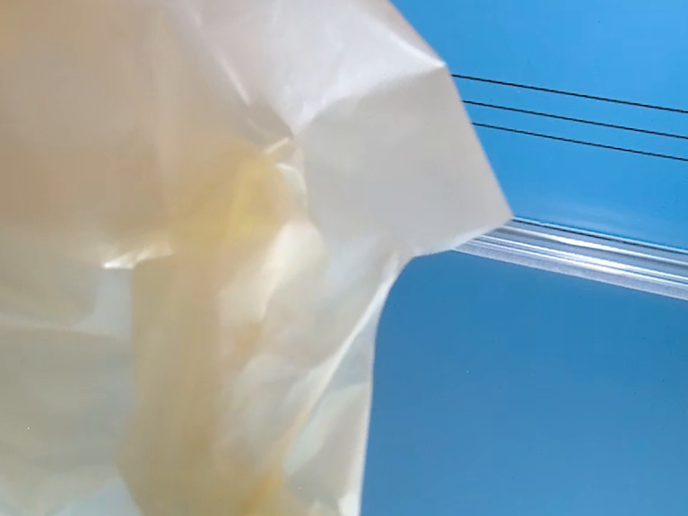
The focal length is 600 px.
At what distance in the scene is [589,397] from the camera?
32.36 inches

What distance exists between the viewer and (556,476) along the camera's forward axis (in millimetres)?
786

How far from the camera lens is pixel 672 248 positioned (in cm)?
84.8

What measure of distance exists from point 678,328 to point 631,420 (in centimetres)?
13.5

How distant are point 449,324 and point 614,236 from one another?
0.769 ft

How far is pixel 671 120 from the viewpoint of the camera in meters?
0.64

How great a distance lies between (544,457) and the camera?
2.602 feet

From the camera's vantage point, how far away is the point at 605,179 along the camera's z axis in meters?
0.74

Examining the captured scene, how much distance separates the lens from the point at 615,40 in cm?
55.8

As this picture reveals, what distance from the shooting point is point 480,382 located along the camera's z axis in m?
0.82

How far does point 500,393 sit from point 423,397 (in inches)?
3.85

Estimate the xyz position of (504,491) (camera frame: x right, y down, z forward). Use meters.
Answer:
(0.192, 0.274, 0.777)

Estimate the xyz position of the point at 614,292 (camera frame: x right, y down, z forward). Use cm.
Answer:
(35.3, 4.7, 87.2)

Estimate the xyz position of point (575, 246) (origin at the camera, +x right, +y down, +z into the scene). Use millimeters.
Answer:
(298, -12, 858)

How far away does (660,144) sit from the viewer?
669 mm

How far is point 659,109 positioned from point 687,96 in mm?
26
